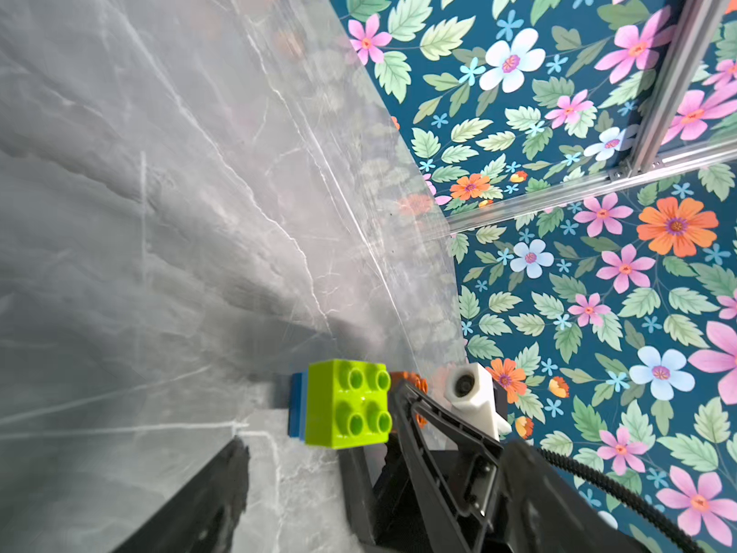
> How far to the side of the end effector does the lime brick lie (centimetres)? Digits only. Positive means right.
-1.4
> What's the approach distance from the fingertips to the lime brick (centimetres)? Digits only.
2.1
